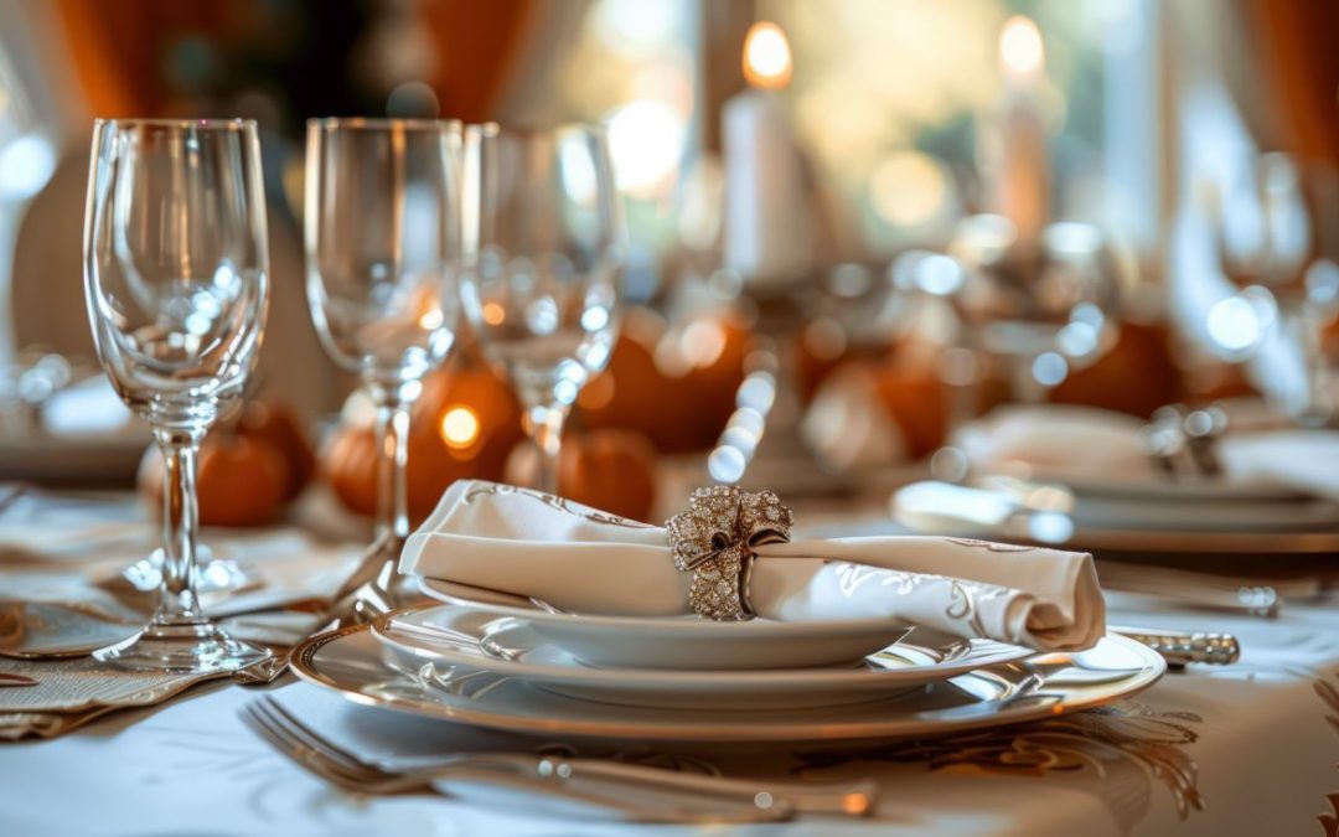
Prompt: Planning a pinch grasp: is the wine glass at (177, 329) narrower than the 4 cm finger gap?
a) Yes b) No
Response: b

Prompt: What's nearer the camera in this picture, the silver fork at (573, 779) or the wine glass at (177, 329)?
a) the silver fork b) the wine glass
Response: a

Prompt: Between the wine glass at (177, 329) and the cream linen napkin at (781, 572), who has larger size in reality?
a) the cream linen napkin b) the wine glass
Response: a

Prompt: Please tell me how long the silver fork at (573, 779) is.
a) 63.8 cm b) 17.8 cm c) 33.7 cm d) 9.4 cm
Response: b

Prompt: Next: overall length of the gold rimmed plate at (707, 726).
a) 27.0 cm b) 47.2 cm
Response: a

